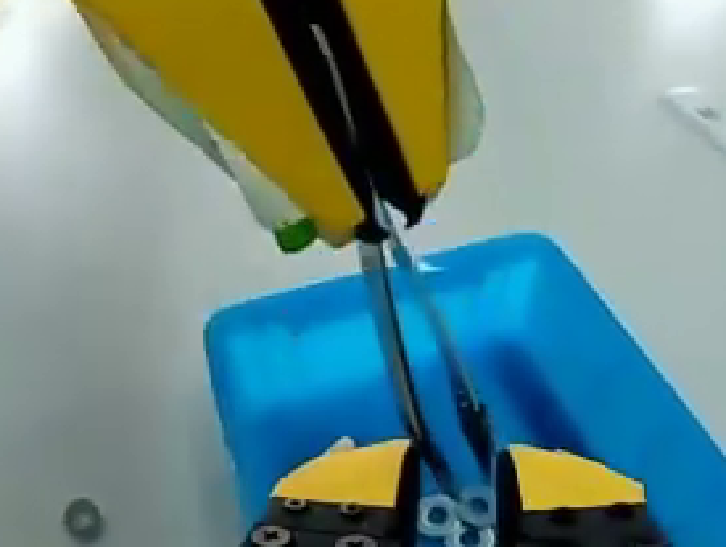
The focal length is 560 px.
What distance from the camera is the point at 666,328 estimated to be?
0.219 meters

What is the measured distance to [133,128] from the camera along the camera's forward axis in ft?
1.112

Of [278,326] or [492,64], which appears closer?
[278,326]

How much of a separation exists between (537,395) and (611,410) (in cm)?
3.6

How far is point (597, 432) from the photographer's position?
0.572ft

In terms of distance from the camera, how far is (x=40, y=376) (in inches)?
8.21

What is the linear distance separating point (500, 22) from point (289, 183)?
0.469 m

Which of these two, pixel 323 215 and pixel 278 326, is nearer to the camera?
pixel 323 215

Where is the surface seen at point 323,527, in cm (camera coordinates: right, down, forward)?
(-0.8, 4.1, 8.4)

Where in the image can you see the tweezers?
(399,342)

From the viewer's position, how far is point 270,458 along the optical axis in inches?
7.28

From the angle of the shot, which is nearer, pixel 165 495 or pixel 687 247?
pixel 165 495

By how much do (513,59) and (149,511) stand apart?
38.9 cm

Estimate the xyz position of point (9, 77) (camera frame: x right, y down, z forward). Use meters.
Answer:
(-0.326, -0.156, 0.407)

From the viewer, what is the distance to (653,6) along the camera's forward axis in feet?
1.704

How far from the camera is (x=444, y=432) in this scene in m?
0.193

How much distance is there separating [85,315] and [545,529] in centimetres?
21.7

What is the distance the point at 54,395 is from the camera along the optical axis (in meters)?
0.203
